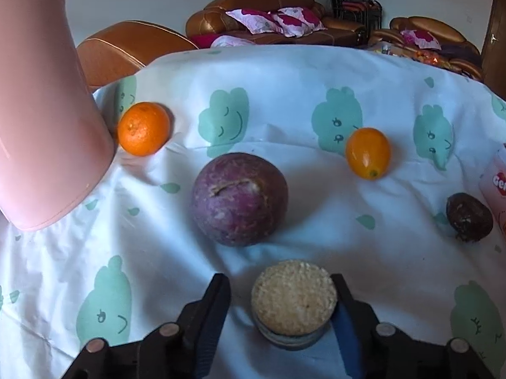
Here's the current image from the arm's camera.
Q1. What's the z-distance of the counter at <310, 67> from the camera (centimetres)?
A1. 19.5 centimetres

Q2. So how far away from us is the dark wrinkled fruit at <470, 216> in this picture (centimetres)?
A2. 13.3 centimetres

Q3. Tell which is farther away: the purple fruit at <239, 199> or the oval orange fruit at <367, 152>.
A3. the oval orange fruit

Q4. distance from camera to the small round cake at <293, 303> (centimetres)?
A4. 10.0 centimetres

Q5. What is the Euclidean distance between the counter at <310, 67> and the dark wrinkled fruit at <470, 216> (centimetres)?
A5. 17.2 centimetres

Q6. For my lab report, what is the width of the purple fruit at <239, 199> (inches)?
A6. 1.8 inches

